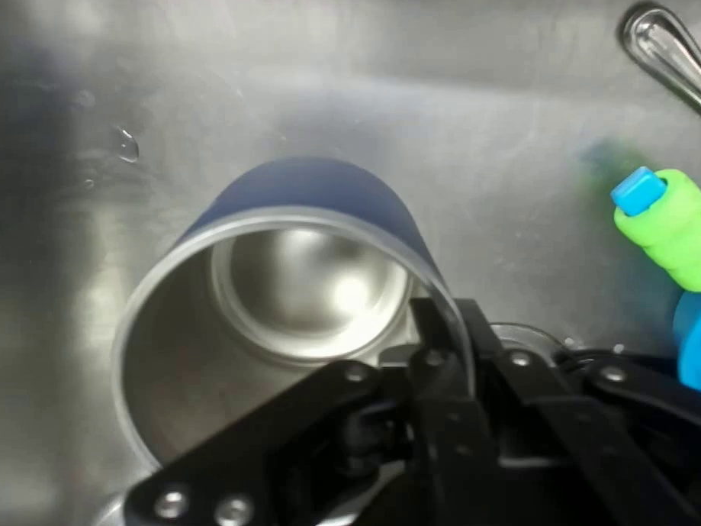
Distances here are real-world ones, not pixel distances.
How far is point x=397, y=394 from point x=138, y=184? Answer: 235 mm
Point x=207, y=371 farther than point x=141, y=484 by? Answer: 101 mm
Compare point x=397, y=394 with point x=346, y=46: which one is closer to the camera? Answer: Point x=397, y=394
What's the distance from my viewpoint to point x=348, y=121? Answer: 289 mm
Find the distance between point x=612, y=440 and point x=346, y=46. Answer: 230 mm
